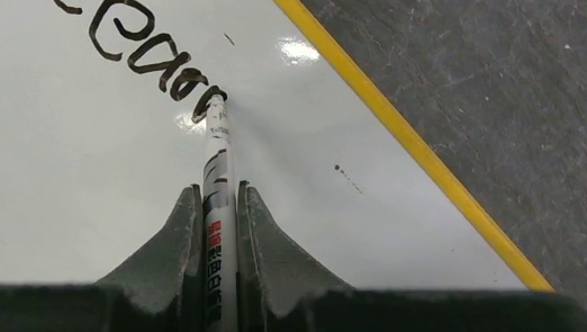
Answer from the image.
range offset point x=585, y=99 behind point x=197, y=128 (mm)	267
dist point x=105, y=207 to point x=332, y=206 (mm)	109
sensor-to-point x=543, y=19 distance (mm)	457
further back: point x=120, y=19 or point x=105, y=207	point x=105, y=207
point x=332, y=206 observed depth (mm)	197
